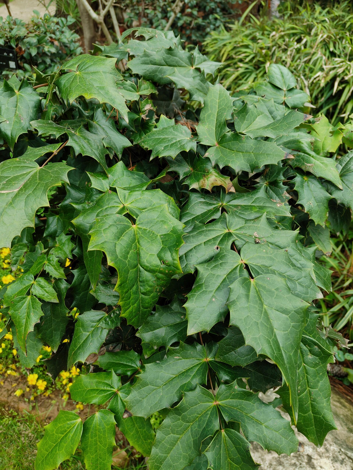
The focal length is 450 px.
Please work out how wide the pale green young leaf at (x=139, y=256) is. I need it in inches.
2.5 in
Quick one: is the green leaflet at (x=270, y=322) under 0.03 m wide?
no
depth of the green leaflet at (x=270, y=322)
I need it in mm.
311 mm
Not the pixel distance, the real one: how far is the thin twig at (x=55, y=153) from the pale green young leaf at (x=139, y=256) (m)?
0.119 m
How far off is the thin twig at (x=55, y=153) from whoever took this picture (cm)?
37.2 cm
